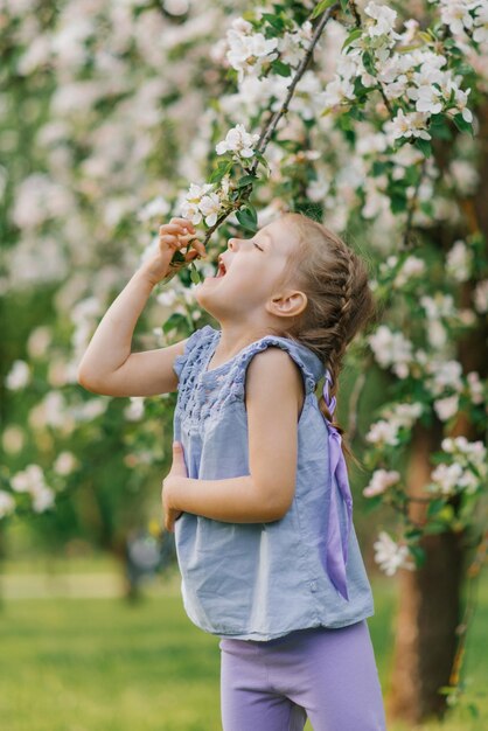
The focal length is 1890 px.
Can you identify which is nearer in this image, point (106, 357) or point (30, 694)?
point (106, 357)

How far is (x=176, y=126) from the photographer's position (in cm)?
868

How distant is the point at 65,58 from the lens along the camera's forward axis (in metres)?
8.59

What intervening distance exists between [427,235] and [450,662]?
1852mm

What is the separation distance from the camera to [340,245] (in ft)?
11.2

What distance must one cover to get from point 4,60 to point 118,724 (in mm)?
2967

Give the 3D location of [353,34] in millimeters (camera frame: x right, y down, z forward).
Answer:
(209, -633, 3614)

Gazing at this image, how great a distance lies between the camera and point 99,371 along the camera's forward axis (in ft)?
11.5

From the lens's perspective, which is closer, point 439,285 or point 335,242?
point 335,242

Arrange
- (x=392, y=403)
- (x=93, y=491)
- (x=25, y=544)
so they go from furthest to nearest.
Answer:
(x=25, y=544), (x=93, y=491), (x=392, y=403)

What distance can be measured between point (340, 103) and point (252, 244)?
0.73m

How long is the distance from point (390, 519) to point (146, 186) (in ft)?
53.8

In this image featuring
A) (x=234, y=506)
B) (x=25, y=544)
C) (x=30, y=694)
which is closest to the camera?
(x=234, y=506)

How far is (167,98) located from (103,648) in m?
6.69

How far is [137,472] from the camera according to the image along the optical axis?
22.0 feet

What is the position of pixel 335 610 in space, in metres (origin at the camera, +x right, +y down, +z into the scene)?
(0.15, 0.41, 3.17)

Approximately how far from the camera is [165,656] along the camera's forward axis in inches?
507

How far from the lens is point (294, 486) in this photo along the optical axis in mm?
3140

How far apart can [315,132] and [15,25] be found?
8.76 ft

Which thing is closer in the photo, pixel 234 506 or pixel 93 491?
pixel 234 506

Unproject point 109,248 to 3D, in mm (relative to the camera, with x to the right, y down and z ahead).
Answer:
(-816, -710, 11434)

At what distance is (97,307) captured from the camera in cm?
676

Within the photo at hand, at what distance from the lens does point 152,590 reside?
129 feet
